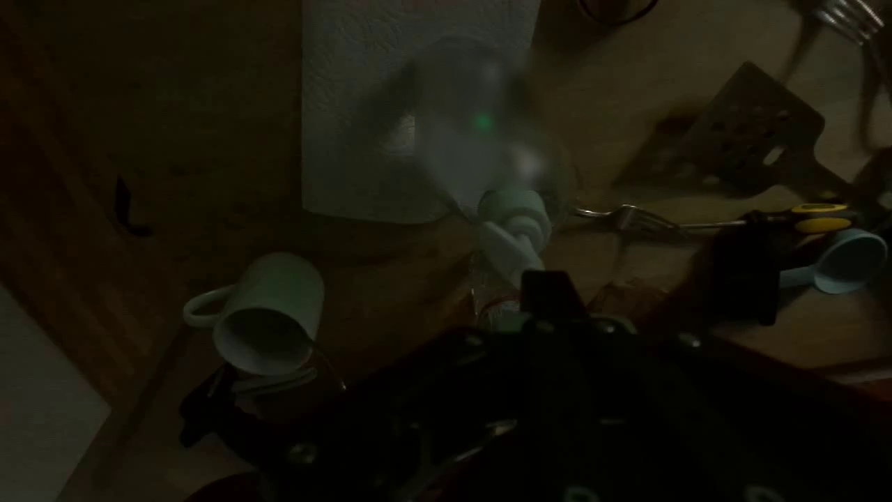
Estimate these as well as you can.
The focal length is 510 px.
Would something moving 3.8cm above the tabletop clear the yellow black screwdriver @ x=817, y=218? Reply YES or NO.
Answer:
YES
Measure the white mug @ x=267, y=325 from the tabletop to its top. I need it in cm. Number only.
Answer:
9.9
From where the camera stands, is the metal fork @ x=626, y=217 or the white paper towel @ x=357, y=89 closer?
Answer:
white paper towel
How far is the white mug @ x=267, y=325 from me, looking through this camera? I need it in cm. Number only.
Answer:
47.0
